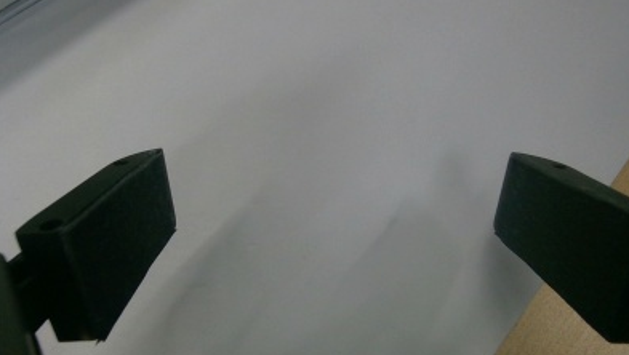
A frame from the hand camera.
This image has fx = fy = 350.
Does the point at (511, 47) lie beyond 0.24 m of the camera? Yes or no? no
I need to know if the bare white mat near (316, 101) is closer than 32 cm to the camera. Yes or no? yes
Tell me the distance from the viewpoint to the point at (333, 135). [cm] 13.2 cm from the camera.
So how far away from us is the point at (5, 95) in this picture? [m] Depth: 0.150 m.
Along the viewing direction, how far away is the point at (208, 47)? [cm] That's 15.4 cm.
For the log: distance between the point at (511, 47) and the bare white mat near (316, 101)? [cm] They're about 8.6 cm apart.
